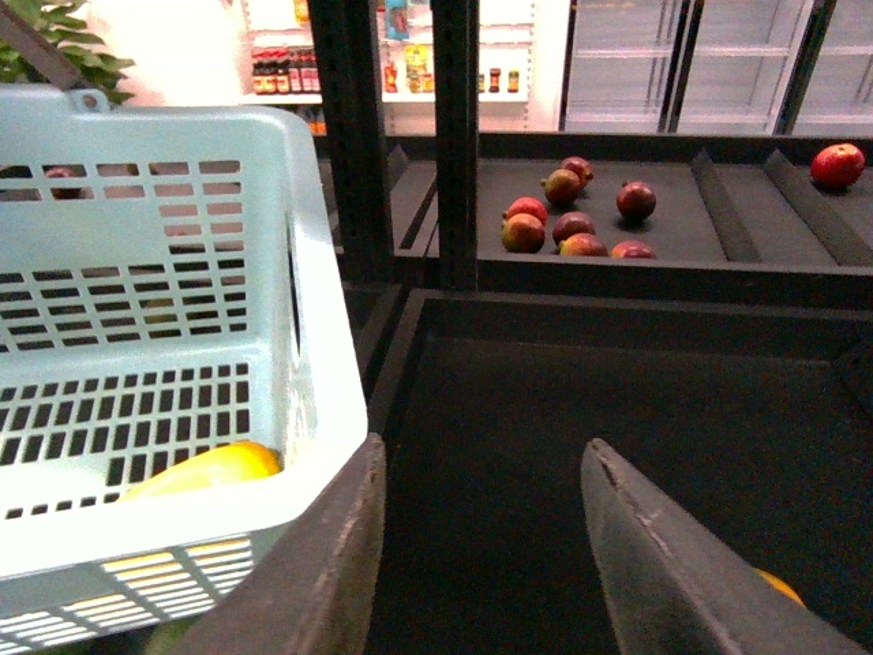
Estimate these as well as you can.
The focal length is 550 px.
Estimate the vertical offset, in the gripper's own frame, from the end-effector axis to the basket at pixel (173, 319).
The gripper should go 13.5 centimetres down.

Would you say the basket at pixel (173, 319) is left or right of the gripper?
Going by the photo, left.

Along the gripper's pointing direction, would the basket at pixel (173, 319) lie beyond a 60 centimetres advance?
No.

